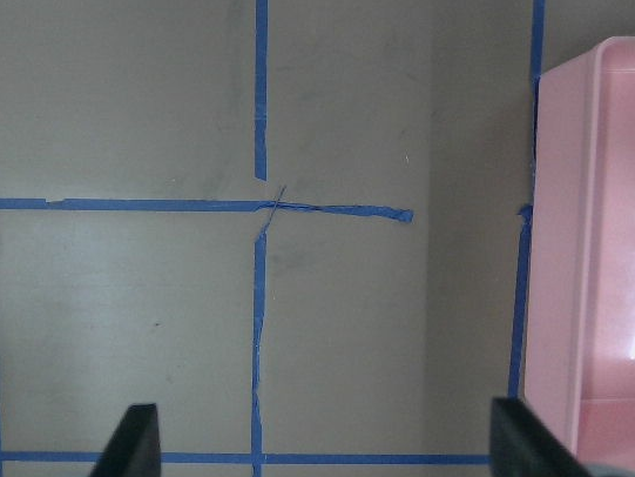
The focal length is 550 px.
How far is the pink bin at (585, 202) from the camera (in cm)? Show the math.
Physical size ≈ 30.7 cm
Opposite edges: (589, 52), (589, 462)
Apparent size = 462 - 52 = 410 px
Distance from the camera = focal length * physical size / apparent size = 550 * 30.7 / 410 = 41.2 cm
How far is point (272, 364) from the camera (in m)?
0.498
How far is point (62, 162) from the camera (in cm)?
47.4
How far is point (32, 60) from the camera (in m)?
0.462
